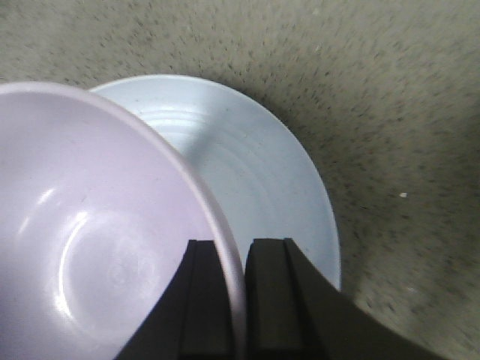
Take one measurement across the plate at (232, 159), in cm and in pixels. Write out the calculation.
True size: about 15.7 cm
Endpoints: (159, 75), (340, 284)
Apparent size = sqrt((340 - 159)^2 + (284 - 75)^2) = 276 px
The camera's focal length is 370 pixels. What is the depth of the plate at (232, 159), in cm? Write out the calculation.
Distance = focal length * true size / apparent size = 370 * 15.7 / 276 = 21.0 cm
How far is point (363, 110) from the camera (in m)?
0.237
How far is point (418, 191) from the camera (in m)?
0.217
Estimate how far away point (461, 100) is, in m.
0.230
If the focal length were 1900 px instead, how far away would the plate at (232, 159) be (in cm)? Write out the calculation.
Distance = focal length * true size / apparent size = 1900 * 15.7 / 276 = 108.1 cm
